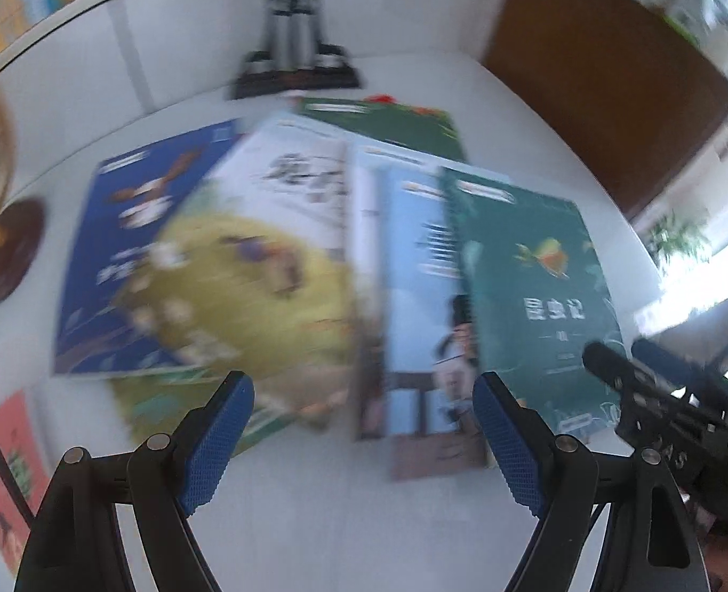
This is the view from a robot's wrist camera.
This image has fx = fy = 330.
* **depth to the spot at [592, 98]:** 292 mm
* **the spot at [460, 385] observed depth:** 189 mm
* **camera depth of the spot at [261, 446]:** 178 mm
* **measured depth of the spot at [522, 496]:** 67 mm
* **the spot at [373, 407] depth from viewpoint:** 173 mm
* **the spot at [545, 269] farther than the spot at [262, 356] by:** 62 mm
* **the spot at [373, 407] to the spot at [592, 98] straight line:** 450 mm
